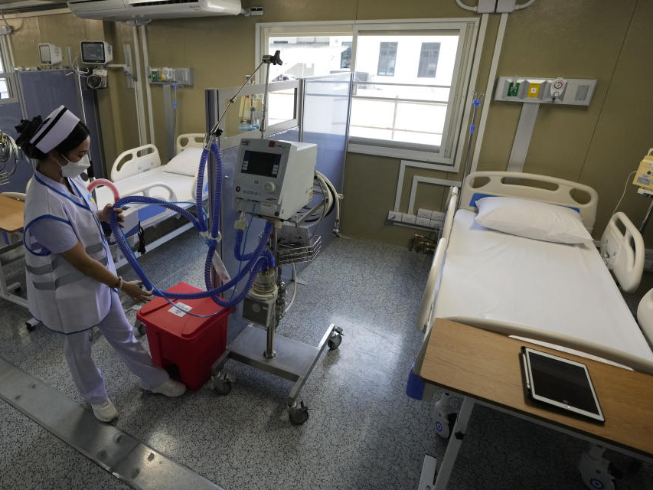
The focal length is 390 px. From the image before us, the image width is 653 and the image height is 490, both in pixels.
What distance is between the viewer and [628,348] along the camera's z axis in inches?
67.8

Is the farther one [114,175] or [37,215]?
[114,175]

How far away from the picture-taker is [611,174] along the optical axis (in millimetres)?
3052

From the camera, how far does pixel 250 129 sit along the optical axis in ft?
6.82

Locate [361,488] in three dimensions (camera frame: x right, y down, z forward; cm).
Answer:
(15, 102, 165)

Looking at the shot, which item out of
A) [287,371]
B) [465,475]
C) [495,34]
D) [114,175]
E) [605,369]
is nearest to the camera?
[605,369]

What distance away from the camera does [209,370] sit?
6.94 ft

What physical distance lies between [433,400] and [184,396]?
133 centimetres

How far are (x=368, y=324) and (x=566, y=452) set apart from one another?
4.18 ft

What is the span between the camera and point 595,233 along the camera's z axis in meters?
3.25

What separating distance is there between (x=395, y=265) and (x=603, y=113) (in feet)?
6.35

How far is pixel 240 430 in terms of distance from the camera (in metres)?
1.88

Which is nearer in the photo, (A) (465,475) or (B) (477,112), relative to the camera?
(A) (465,475)

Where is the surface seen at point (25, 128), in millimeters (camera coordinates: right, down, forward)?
(-1087, -422, 1404)

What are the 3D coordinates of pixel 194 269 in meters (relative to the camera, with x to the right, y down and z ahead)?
(-1.11, 0.21, 3.29)

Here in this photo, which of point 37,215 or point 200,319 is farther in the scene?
point 200,319

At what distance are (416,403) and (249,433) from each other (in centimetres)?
87

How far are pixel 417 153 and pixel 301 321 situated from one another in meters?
1.88

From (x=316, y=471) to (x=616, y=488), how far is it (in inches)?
50.0

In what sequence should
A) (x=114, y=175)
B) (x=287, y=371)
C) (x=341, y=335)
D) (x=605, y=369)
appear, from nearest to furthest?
(x=605, y=369) < (x=287, y=371) < (x=341, y=335) < (x=114, y=175)

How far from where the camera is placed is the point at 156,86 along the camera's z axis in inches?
169

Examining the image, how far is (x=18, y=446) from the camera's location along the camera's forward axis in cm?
172

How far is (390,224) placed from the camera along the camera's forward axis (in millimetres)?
3887
